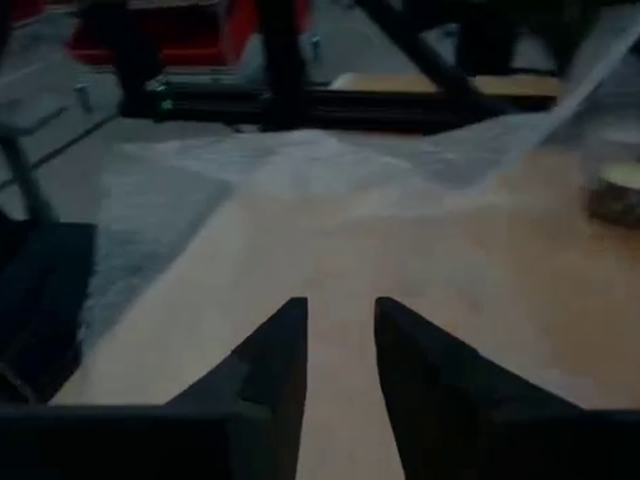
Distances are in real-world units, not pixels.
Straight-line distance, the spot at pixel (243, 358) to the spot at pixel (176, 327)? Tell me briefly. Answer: Around 26.3 cm.
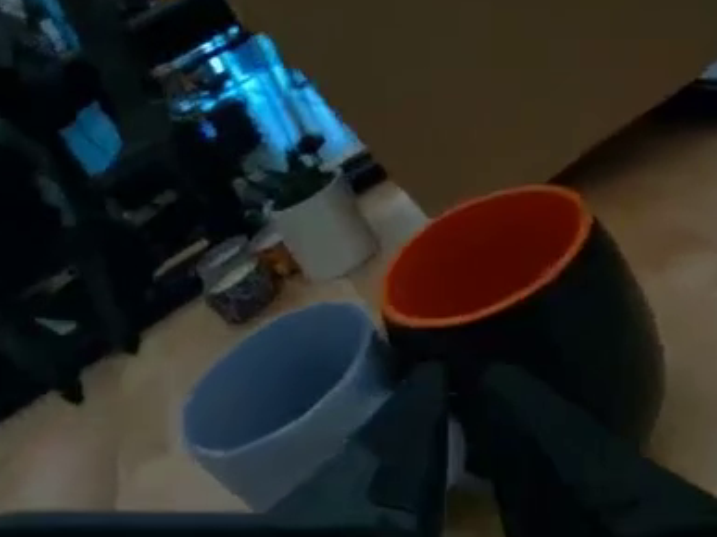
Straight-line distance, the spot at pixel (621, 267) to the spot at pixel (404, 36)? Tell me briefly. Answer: Around 25.4 cm.
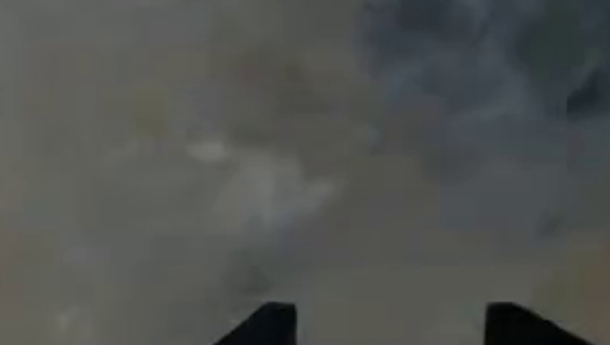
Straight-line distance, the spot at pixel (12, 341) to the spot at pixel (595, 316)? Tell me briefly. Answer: Around 13.0 cm.
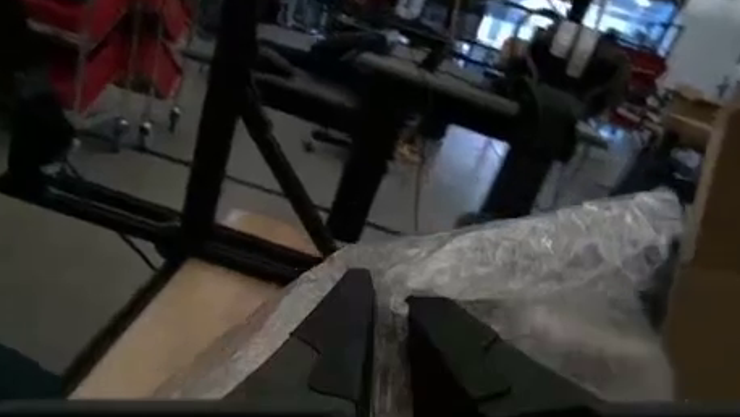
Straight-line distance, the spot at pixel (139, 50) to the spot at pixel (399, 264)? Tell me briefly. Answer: Around 308.8 cm.
